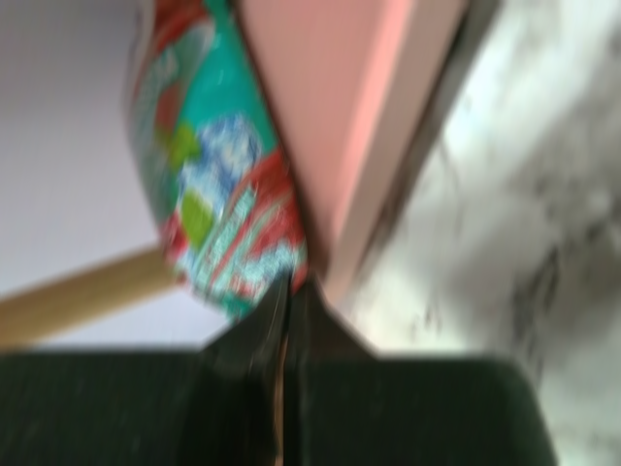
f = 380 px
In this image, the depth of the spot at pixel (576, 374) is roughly 98 millimetres.
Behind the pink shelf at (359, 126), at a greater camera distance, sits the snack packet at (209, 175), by 42 millimetres.
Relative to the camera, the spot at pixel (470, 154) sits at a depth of 105 millimetres.
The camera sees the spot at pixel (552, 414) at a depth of 110 millimetres.
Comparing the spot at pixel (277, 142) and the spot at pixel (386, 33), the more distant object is the spot at pixel (277, 142).
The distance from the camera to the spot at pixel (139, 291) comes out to 218 millimetres.
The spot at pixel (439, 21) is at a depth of 75 millimetres.
